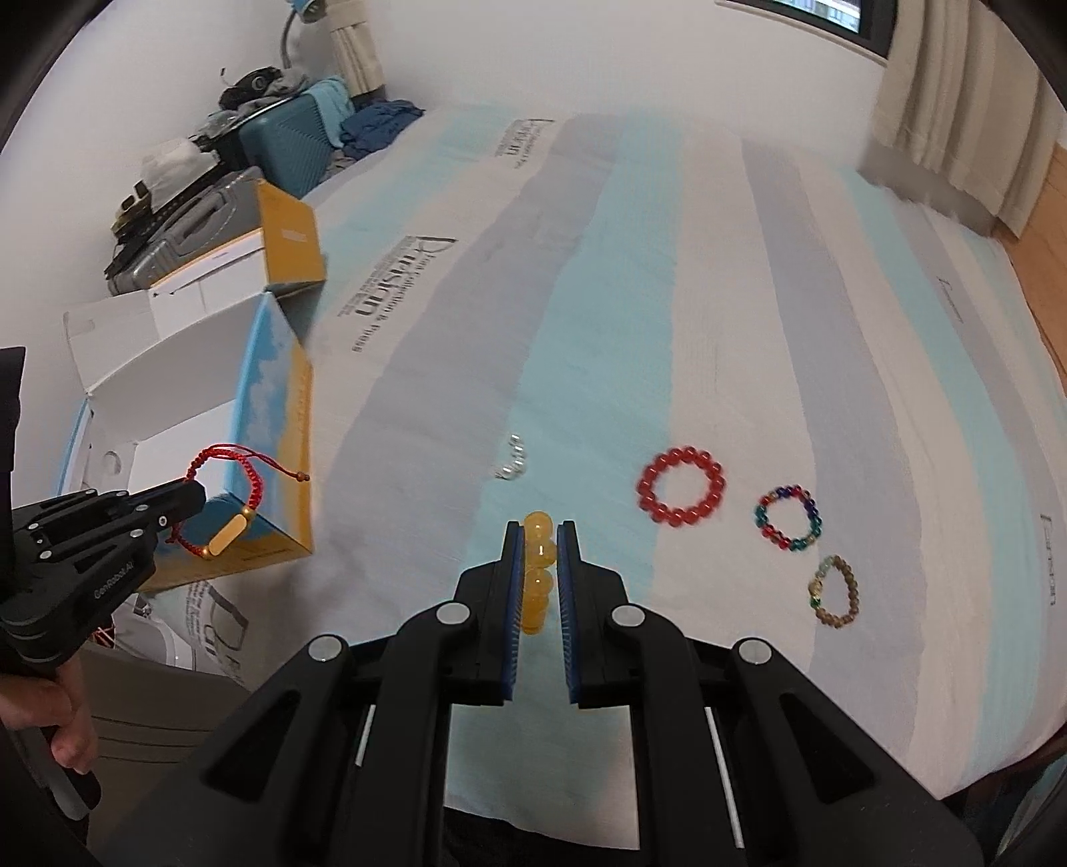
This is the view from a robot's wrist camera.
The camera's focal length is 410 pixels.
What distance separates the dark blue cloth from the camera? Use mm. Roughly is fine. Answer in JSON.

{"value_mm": 835}

